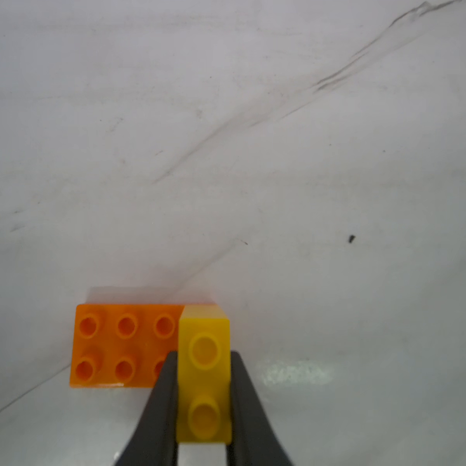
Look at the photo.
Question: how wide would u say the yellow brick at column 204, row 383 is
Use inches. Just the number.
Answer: 0.6

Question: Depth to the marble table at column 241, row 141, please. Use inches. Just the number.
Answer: 5.6

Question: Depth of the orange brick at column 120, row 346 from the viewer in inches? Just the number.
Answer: 4.2

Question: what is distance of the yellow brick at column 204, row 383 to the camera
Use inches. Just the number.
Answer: 3.1

